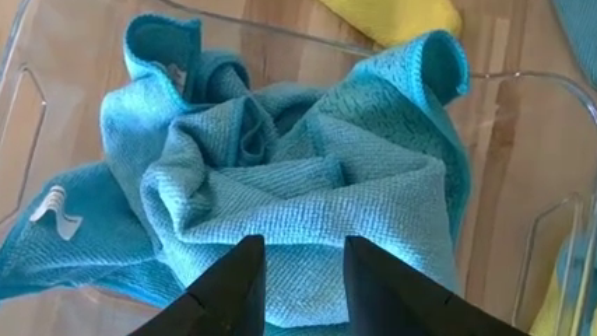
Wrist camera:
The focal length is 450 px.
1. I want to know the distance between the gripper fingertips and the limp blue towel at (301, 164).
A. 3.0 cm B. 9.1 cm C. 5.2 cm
B. 9.1 cm
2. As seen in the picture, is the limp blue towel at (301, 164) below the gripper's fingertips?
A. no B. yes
A. no
